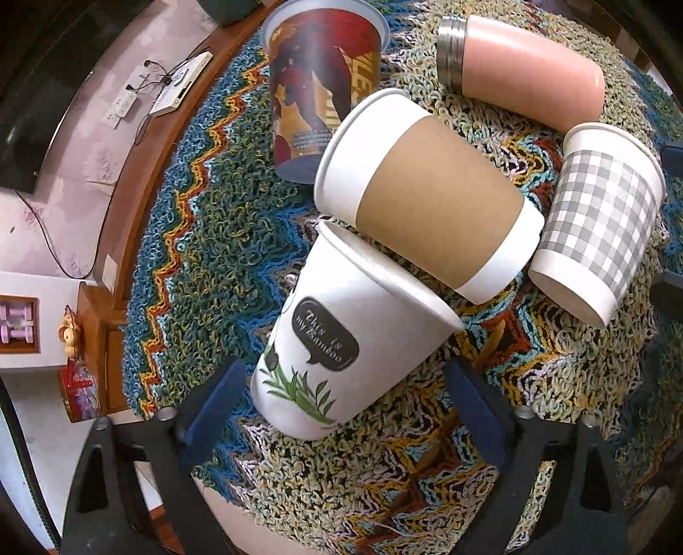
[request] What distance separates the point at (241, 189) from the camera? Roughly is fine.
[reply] Relative to the camera, the point at (241, 189) sits at a depth of 184 millimeters.
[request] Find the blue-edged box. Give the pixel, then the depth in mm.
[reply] I can't see the blue-edged box here.
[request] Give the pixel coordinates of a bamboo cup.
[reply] (346, 337)
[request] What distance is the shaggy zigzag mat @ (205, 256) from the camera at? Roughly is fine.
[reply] The image puts the shaggy zigzag mat @ (205, 256) at a depth of 187 millimeters.
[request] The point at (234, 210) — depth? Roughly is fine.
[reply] The point at (234, 210) is at a depth of 180 millimeters.
